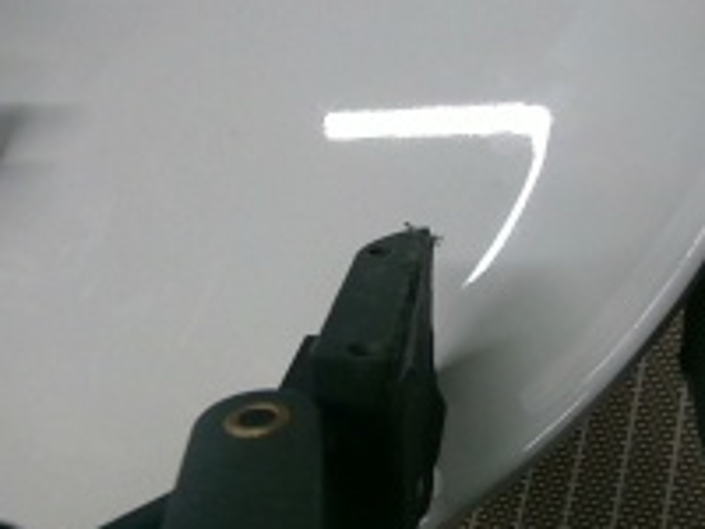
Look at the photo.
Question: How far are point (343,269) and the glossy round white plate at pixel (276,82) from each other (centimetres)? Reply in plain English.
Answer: Point (343,269) and the glossy round white plate at pixel (276,82) sit about 5.9 cm from each other.

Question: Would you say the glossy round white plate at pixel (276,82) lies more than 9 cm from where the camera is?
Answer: yes

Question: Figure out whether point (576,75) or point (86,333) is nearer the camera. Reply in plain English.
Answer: For point (86,333) versus point (576,75), closer to the camera is point (576,75).

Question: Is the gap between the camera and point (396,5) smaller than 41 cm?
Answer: yes

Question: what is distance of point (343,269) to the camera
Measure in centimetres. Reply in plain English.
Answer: The distance between the lens and point (343,269) is 13.7 cm.

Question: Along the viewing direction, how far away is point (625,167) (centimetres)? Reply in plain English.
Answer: The estimated depth of point (625,167) from the camera is 10.0 cm.

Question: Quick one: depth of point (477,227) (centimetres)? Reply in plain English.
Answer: The camera sees point (477,227) at a depth of 12.0 cm.

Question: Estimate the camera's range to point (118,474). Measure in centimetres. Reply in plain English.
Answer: From the lens, point (118,474) is about 12.6 cm away.

